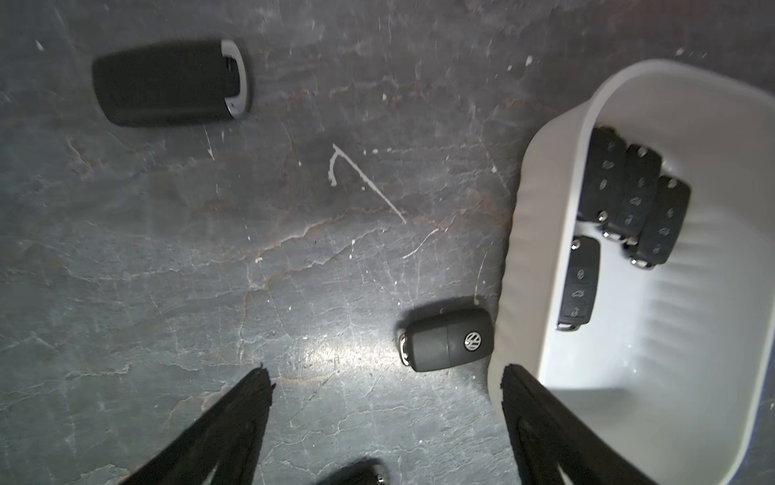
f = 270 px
How far do I need to slide sideways to line up with the car key at x=446, y=340, in centimetres?
Answer: right: 4.1
How far past the fingertips, in the pointing direction, is the car key at x=446, y=340, in centimetres? Just the number.
Answer: 7.3
how far ahead along the gripper direction is the storage box at x=528, y=235
(in centimetres) Just the number.
Answer: 9.2
Would the gripper have to move left or right to meet the storage box at x=528, y=235?
Answer: right
